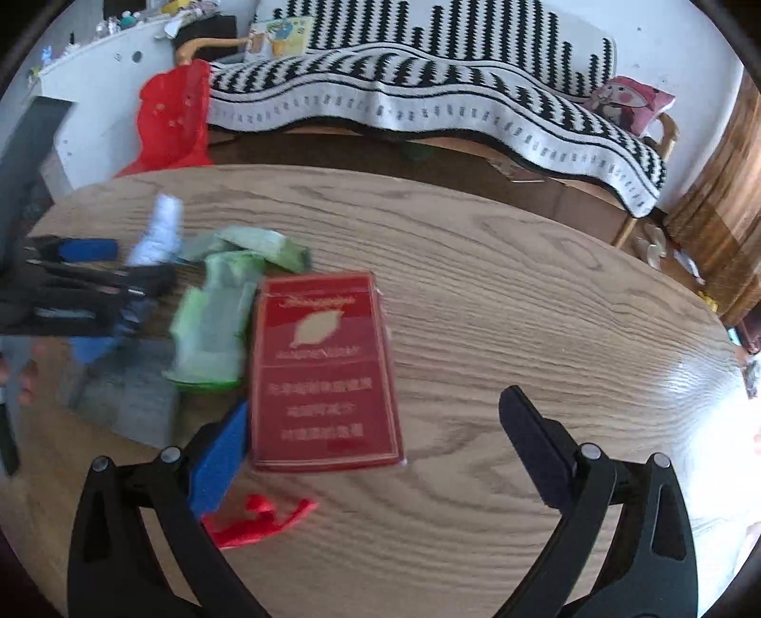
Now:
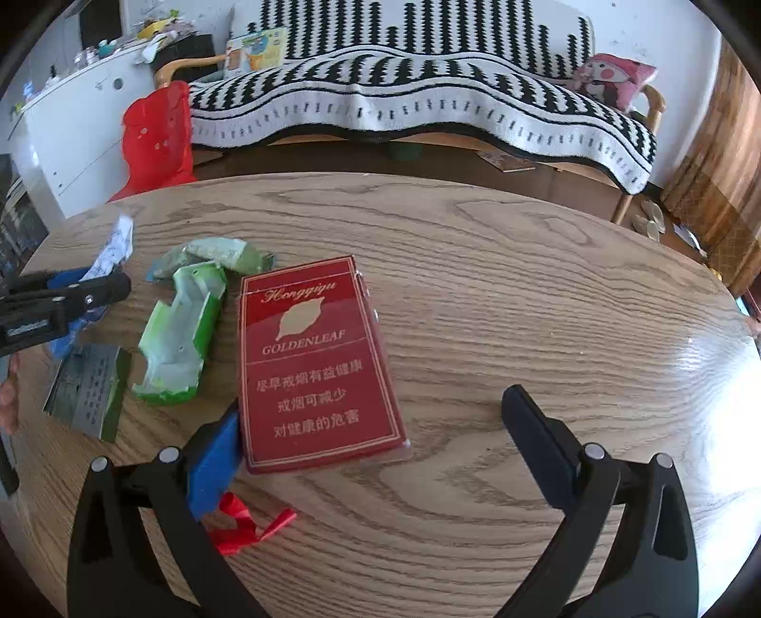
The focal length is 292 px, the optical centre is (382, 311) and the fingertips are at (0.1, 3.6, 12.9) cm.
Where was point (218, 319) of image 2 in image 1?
[251, 312]
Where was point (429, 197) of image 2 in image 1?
[457, 210]
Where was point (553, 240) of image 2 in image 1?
[568, 263]
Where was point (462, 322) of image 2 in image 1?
[487, 332]
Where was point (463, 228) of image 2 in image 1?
[489, 244]
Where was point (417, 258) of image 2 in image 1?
[446, 268]
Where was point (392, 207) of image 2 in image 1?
[422, 215]
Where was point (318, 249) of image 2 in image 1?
[352, 249]
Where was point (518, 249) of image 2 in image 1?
[537, 269]
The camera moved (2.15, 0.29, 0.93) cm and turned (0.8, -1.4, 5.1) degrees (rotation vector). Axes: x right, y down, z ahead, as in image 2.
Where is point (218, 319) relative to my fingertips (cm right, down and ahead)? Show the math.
In image 1: (251, 312)
Lens distortion: too large to triangulate
Estimated depth ≈ 14.1 cm
Right of the camera ≈ -8.9 cm
Down from the camera ≈ 0.4 cm
From the fingertips = (right, down, depth) - fingertips = (-8.9, 0.4, 14.1) - (0.1, 3.6, 12.9) = (-9.0, -3.2, 1.2) cm
Would closing now pinch that exact spot? no
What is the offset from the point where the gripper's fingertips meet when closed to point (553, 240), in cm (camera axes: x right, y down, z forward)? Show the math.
In image 1: (568, 263)
Lens distortion: too large to triangulate
Estimated depth ≈ 17.7 cm
Right of the camera ≈ 12.2 cm
Down from the camera ≈ -5.0 cm
From the fingertips = (right, down, depth) - fingertips = (12.2, -5.0, 17.7) - (0.1, 3.6, 12.9) = (12.1, -8.6, 4.8) cm
Would closing now pinch that exact spot? no
